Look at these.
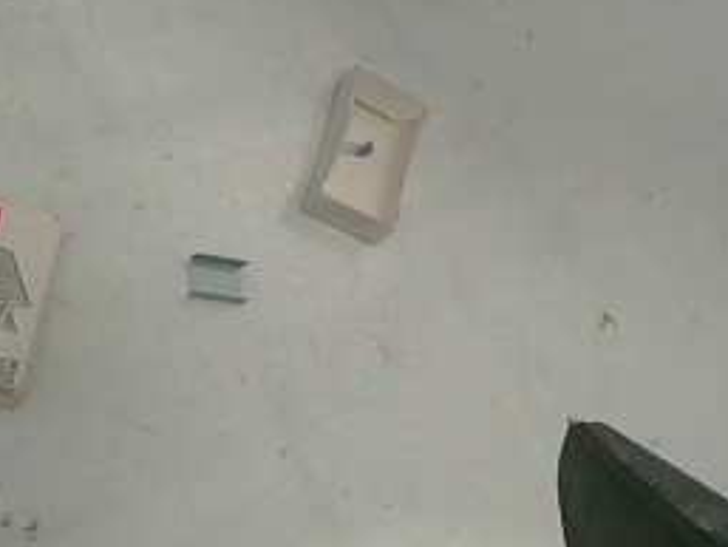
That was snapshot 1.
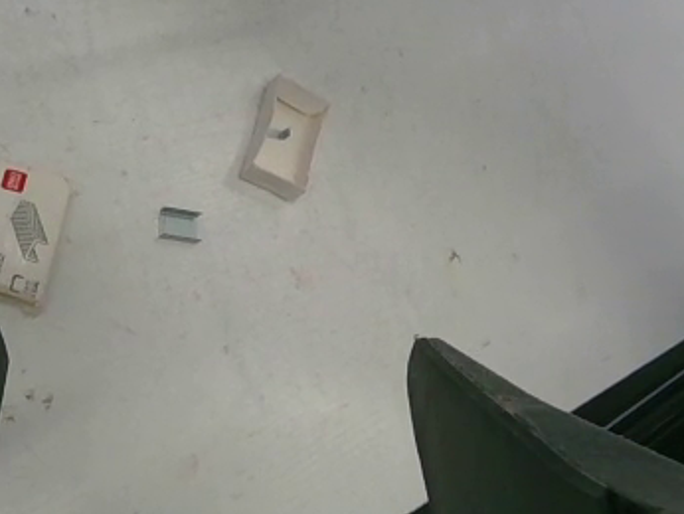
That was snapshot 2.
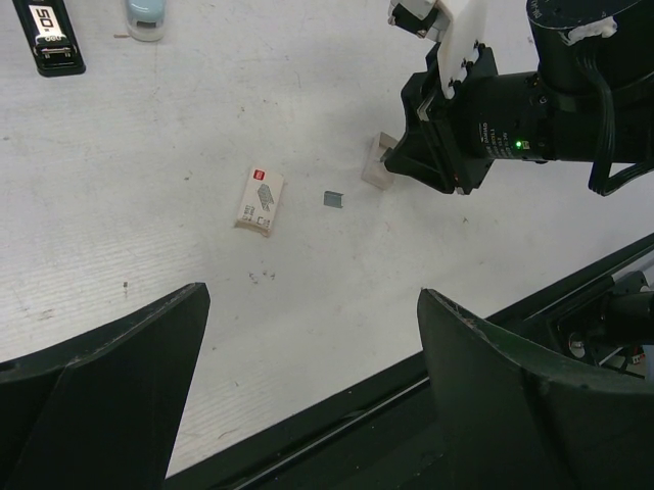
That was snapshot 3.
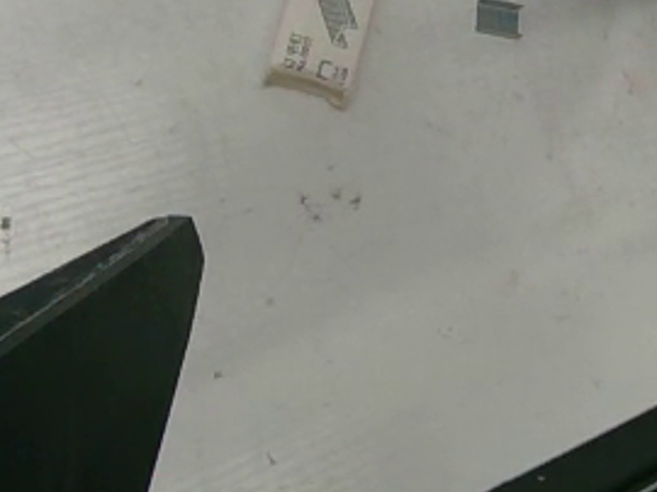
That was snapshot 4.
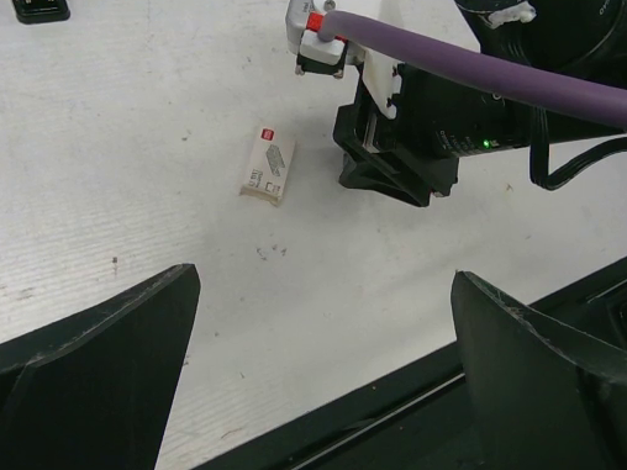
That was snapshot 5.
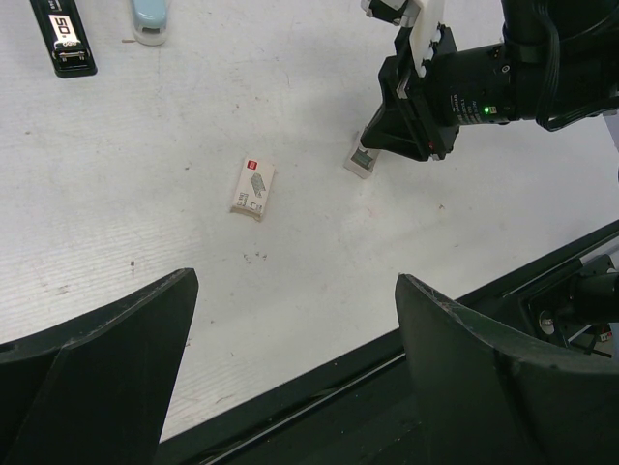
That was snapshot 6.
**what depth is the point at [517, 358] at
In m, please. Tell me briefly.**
About 0.067 m.

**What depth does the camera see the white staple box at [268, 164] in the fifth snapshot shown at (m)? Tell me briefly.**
Around 0.351 m.

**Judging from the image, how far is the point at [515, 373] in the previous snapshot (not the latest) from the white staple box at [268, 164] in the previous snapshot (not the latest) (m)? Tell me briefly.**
Somewhere around 0.279 m.

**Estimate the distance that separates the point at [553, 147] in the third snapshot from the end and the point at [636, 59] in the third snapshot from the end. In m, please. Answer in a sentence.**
The distance is about 0.057 m.

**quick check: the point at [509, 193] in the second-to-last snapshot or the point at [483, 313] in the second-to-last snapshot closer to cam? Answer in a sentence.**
The nearer one is the point at [483, 313] in the second-to-last snapshot.

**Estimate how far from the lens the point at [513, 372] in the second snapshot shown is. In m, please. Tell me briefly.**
About 0.440 m from the camera.

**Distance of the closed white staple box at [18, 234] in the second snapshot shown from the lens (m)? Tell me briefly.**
Estimated at 0.279 m.

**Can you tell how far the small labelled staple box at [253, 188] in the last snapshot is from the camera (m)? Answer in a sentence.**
The camera is 0.350 m from the small labelled staple box at [253, 188] in the last snapshot.

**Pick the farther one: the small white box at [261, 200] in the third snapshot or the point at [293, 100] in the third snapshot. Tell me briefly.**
The point at [293, 100] in the third snapshot.

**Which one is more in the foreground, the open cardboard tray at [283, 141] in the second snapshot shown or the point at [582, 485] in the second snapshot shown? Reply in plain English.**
The point at [582, 485] in the second snapshot shown, by the look of it.

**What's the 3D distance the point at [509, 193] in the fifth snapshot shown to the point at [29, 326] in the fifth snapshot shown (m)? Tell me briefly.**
Best guess: 0.395 m.

